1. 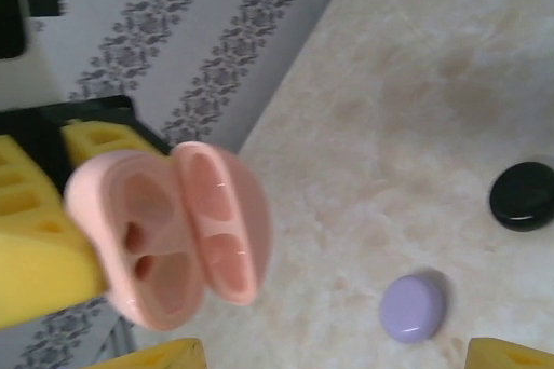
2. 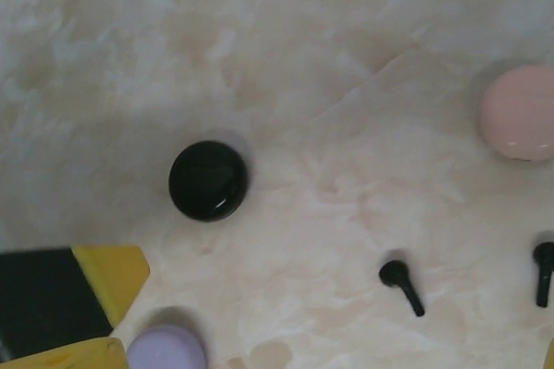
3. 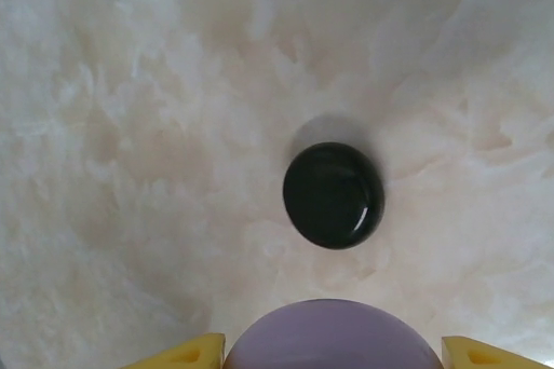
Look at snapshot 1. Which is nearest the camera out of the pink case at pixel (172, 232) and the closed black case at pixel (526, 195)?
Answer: The pink case is closer.
